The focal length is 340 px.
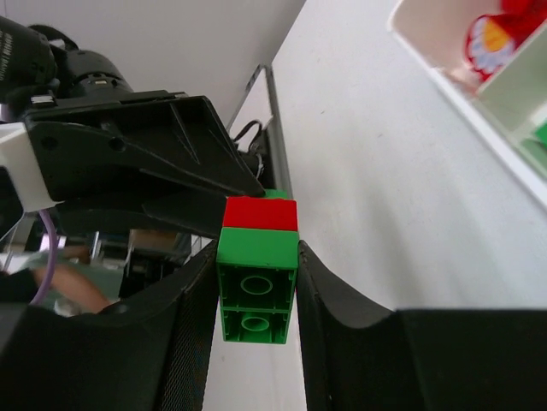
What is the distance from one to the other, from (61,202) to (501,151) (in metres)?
0.265

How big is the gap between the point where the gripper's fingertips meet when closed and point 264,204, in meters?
0.019

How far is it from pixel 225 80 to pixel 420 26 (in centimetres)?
68.9

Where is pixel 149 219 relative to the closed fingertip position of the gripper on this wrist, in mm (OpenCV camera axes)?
(-73, -11, 64)

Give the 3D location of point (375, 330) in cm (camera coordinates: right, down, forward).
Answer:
(1.3, 1.5, 4.3)

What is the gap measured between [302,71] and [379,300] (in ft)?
1.538

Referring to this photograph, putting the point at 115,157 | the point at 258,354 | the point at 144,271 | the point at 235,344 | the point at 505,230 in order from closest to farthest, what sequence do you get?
the point at 115,157
the point at 505,230
the point at 258,354
the point at 235,344
the point at 144,271

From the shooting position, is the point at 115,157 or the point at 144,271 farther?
the point at 144,271

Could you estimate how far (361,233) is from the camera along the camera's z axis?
41.5cm

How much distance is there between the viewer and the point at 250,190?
0.183 meters

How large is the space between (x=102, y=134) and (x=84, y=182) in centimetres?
4.8

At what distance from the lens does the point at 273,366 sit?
532mm

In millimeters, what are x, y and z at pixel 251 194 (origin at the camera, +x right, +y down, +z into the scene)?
(-12, -8, 181)

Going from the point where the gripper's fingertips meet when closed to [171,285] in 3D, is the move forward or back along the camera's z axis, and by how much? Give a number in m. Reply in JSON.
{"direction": "back", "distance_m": 0.055}

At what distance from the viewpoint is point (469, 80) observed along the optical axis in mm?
298

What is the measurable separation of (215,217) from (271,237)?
0.293 ft

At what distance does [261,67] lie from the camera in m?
0.867

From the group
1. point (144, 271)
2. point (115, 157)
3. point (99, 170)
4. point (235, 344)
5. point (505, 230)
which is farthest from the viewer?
point (144, 271)

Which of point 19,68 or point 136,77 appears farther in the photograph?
point 136,77

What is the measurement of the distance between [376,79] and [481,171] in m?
0.213

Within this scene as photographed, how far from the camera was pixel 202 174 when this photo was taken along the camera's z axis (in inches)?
7.26

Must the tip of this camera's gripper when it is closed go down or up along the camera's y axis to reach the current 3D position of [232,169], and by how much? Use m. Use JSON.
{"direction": "up", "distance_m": 0.040}

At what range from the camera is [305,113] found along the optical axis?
606mm

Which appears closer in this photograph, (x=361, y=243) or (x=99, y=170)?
(x=99, y=170)

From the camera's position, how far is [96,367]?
0.048m

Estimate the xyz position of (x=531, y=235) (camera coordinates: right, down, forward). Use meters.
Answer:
(0.193, 0.018, 0.248)

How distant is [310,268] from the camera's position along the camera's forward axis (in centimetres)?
10.9
